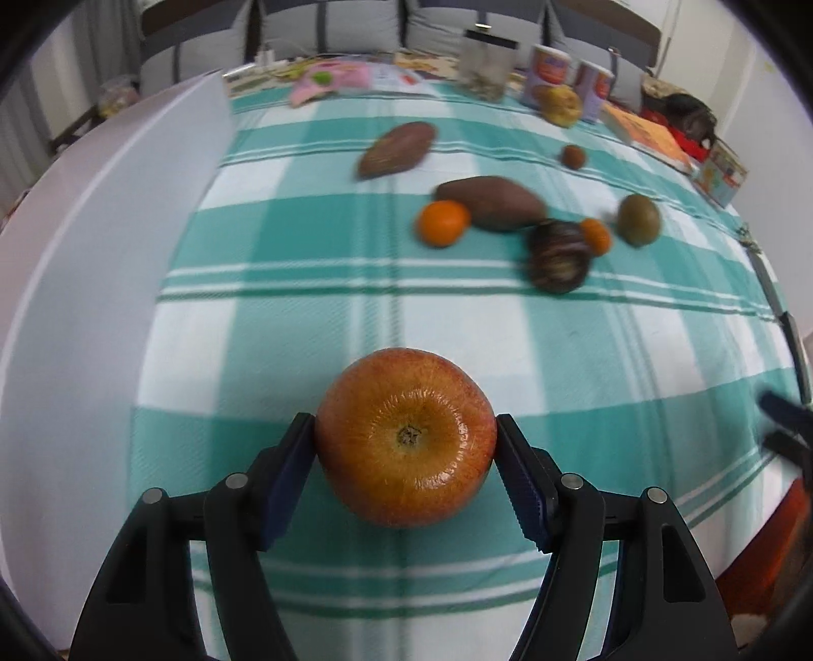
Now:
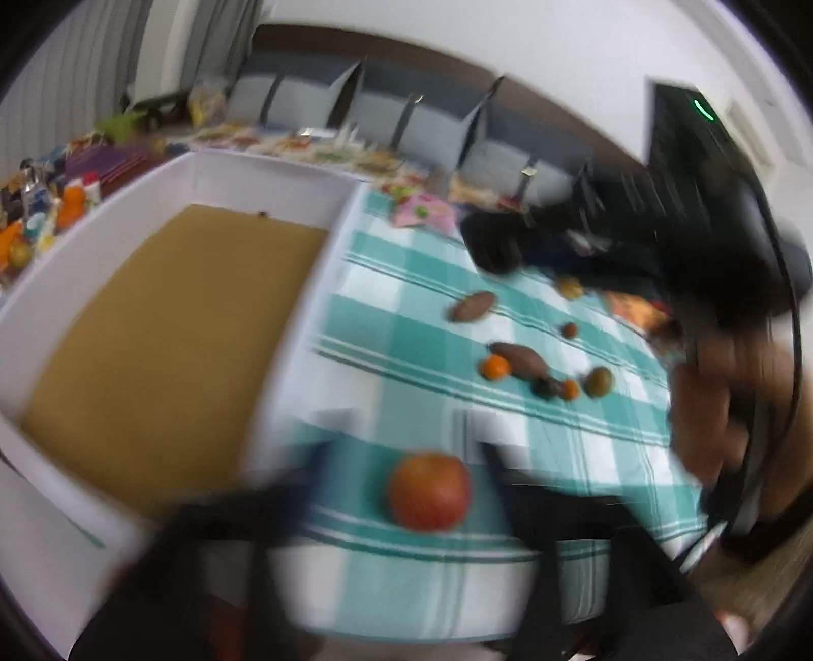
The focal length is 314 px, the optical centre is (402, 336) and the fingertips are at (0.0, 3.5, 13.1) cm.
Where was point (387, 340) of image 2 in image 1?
[252, 240]
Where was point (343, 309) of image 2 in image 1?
[198, 226]
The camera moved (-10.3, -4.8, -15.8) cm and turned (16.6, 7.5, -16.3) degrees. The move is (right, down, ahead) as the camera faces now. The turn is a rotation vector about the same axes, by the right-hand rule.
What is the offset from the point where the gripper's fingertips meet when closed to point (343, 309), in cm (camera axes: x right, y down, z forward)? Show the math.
Same point in image 1: (198, 226)
Lens distortion: too large to triangulate
Estimated depth ≈ 37.3 cm
Right of the camera ≈ -7.2 cm
Down from the camera ≈ -3.2 cm
Offset = (right, down, depth) - fingertips = (-7.2, -3.2, 37.3) - (0.0, 3.5, 13.1) = (-7.2, -6.7, 24.2) cm
Is that point where the fingertips would close? no
